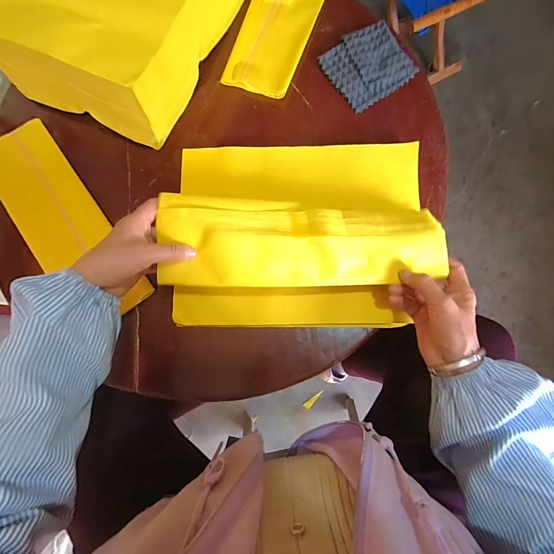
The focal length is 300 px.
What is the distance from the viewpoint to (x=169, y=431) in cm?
48.7

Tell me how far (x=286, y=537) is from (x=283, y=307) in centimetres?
25.7

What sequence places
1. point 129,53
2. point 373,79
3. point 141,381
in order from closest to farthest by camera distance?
point 129,53, point 141,381, point 373,79

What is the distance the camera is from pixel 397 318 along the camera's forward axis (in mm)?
422

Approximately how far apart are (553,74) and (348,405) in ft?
4.807

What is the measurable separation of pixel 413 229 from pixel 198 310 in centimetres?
30.7

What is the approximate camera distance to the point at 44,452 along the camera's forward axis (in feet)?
0.861

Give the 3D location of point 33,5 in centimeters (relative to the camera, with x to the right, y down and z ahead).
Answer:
(-31.3, -35.0, 38.8)

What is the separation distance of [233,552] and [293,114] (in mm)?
542

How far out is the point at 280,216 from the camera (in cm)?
38.8

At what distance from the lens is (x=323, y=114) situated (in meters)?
0.495

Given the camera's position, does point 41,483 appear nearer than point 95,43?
Yes

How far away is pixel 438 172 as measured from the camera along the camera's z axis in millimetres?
467

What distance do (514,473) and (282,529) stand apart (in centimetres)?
22.1

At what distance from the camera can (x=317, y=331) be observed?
43.7cm

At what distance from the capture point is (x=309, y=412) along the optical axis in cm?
89.3

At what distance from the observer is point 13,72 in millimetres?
459

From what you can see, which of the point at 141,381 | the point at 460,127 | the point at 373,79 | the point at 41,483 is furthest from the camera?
the point at 460,127

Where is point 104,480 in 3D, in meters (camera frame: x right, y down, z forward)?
(-0.236, 0.278, 0.413)

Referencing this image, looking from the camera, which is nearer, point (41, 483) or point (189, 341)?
point (41, 483)

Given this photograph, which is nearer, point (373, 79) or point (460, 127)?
point (373, 79)

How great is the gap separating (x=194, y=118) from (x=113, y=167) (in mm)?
154

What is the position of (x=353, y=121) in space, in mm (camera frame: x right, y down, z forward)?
(124, -253, 491)
